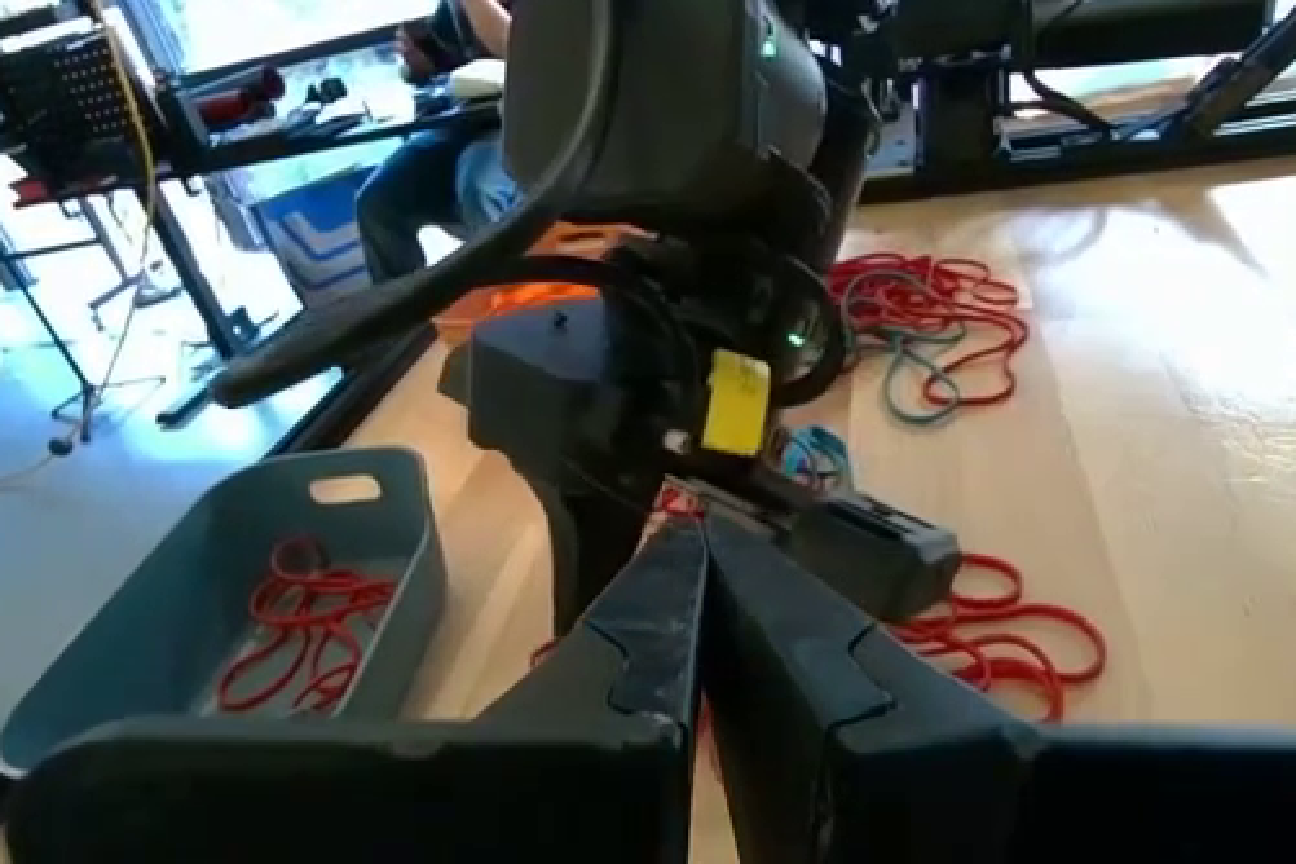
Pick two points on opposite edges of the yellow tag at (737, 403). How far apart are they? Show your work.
Actual span ≈ 2.6 cm
Endpoints: (731, 454), (743, 356)
Apparent span = √((743 - 731)² + (454 - 356)²) = 99 px
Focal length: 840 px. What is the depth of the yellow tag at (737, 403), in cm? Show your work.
Distance from the camera = focal length · actual span / apparent span = 840 · 2.6 / 99 = 22.1 cm
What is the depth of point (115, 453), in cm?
246.2
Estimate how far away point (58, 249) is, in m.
3.382
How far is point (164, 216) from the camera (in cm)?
242.7
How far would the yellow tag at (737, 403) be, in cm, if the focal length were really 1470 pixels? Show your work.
Distance from the camera = focal length · actual span / apparent span = 1470 · 2.6 / 99 = 38.6 cm
